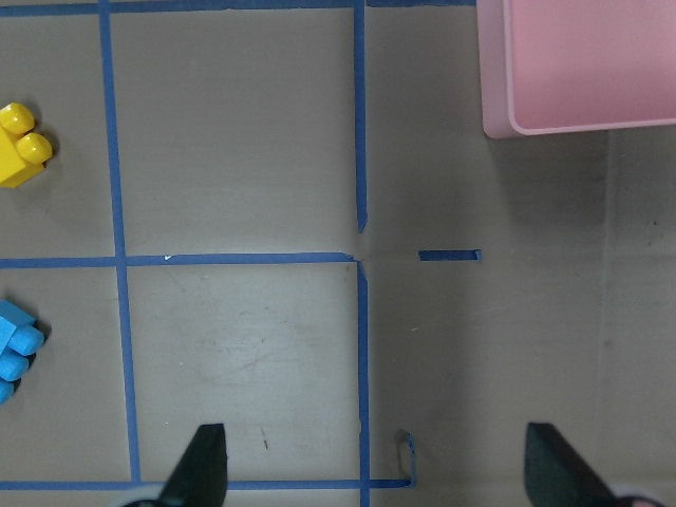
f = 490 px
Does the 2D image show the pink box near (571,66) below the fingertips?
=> No.
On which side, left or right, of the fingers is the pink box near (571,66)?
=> Right, as far as I can tell.
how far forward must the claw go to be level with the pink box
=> Close to 324 millimeters.
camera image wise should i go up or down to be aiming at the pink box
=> I'd say up.
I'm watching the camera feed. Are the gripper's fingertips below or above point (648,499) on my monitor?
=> In the picture, the gripper's fingertips are above point (648,499).
